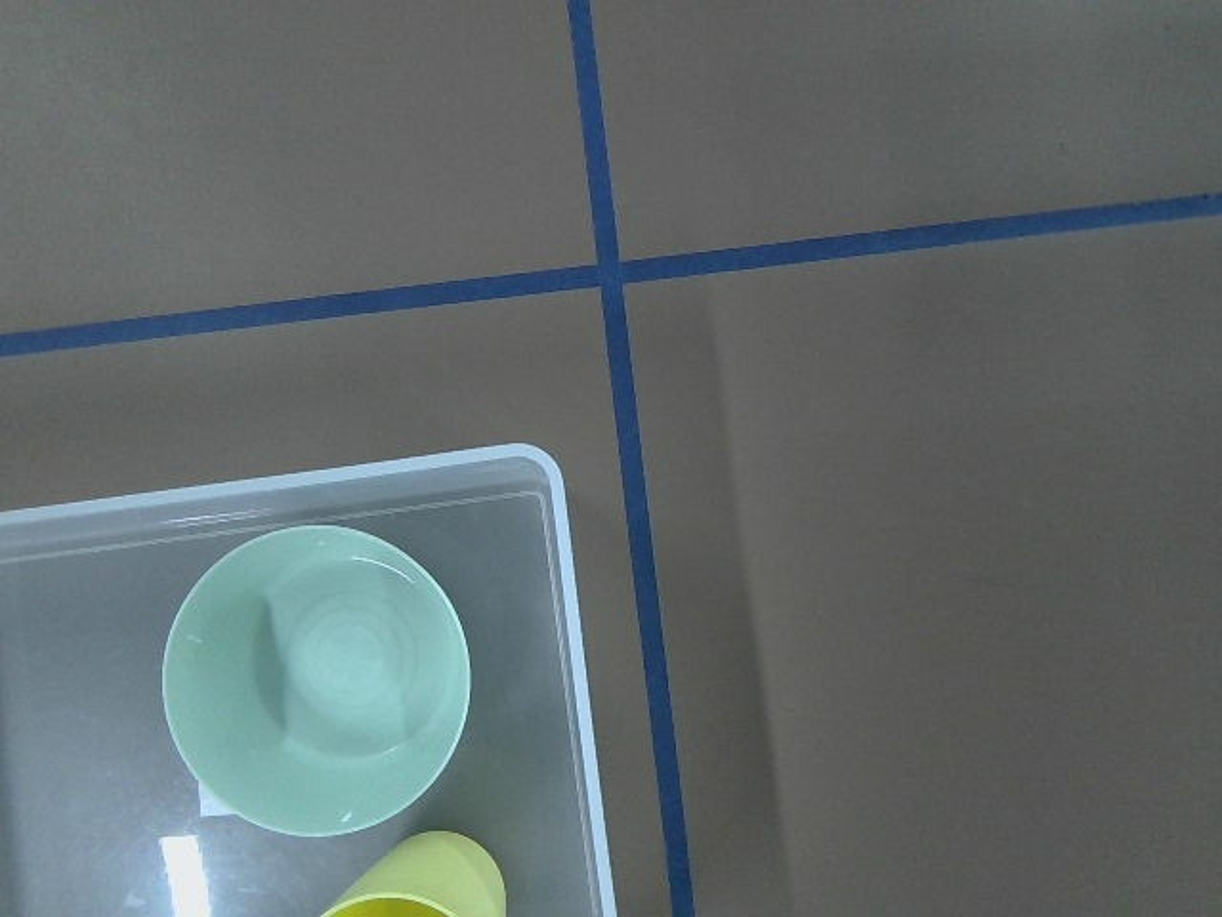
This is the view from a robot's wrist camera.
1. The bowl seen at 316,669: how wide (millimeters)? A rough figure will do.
approx. 119 millimeters
